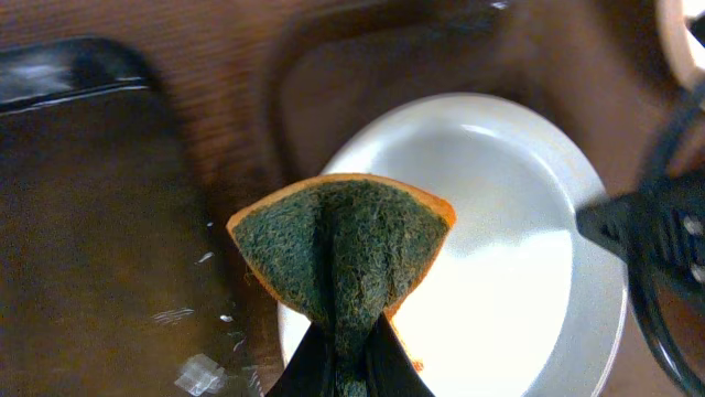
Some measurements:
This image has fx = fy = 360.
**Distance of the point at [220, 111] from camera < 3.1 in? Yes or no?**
no

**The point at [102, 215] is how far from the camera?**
6.5 in

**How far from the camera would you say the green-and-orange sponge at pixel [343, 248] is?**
3.2 in

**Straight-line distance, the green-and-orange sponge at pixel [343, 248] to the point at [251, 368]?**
5.3 in

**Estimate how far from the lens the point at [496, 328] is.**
8.0 in

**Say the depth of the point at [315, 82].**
7.1 in

